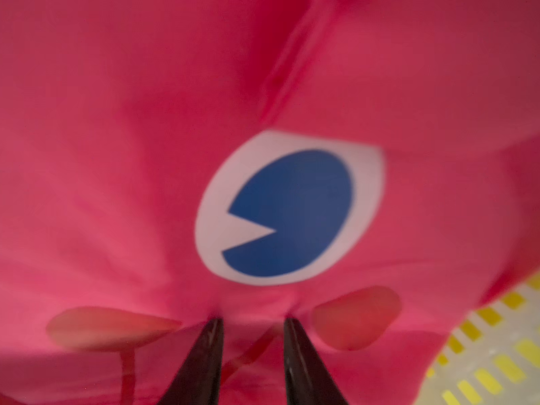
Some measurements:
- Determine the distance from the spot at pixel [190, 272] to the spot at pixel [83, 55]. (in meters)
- Approx. 0.060 meters.
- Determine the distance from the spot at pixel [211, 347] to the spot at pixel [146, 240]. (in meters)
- Approx. 0.040 meters.
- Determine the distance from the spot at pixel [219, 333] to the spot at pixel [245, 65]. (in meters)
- Approx. 0.085 meters.
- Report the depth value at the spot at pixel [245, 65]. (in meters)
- Approx. 0.046 meters.
